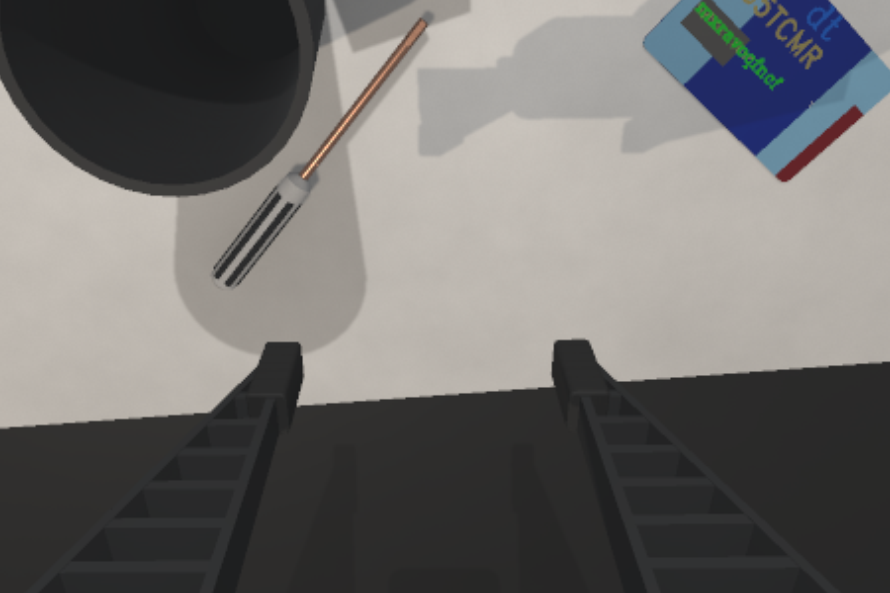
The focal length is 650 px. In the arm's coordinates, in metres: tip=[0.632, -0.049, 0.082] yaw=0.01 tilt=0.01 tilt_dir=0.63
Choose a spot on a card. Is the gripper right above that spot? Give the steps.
Card: pixel (770, 56)
Going straight down, the gripper lands at: (423, 199)
Offset right in the picture ~ 0.129 m
Offset up in the picture ~ 0.056 m
Picture right, in the arm's axes = (cos(yaw), sin(yaw)) = (cos(0.01), sin(0.01)) = (1.000, 0.010)
Picture up, in the arm's axes = (-sin(yaw), cos(yaw)) = (-0.010, 1.000)
Move = offset right * picture right + offset up * picture up = 0.129 * (1.000, 0.010) + 0.056 * (-0.010, 1.000) = (0.128, 0.057) m
Target = tip + move = (0.632, -0.049) + (0.128, 0.057) = (0.760, 0.008) m
Distance to move = sqrt(0.128**2 + 0.057**2) = 0.140 m
Lined up (within 0.02 m)? 0.140 >= 0.02, so no
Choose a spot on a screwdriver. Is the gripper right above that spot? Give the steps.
Screwdriver: pixel (297, 184)
Going straight down, the gripper lands at: (423, 199)
Offset right in the picture ~ -0.048 m
Offset up in the picture ~ 0.011 m
Picture right, in the arm's axes = (cos(yaw), sin(yaw)) = (cos(0.01), sin(0.01)) = (1.000, 0.010)
Picture up, in the arm's axes = (-sin(yaw), cos(yaw)) = (-0.010, 1.000)
Move = offset right * picture right + offset up * picture up = -0.048 * (1.000, 0.010) + 0.011 * (-0.010, 1.000) = (-0.048, 0.011) m
Target = tip + move = (0.632, -0.049) + (-0.048, 0.011) = (0.584, -0.038) m
Distance to move = sqrt((-0.048)**2 + 0.011**2) = 0.049 m
Lined up (within 0.02 m)? 0.049 >= 0.02, so no
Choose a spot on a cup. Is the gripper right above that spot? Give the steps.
Cup: pixel (153, 28)
Going straight down, the gripper lands at: (423, 199)
Offset right in the picture ~ -0.082 m
Offset up in the picture ~ 0.073 m
Picture right, in the arm's axes = (cos(yaw), sin(yaw)) = (cos(0.01), sin(0.01)) = (1.000, 0.010)
Picture up, in the arm's axes = (-sin(yaw), cos(yaw)) = (-0.010, 1.000)
Move = offset right * picture right + offset up * picture up = -0.082 * (1.000, 0.010) + 0.073 * (-0.010, 1.000) = (-0.083, 0.072) m
Target = tip + move = (0.632, -0.049) + (-0.083, 0.072) = (0.549, 0.023) m
Distance to move = sqrt((-0.083)**2 + 0.072**2) = 0.110 m
Lined up (within 0.02 m)? 0.110 >= 0.02, so no
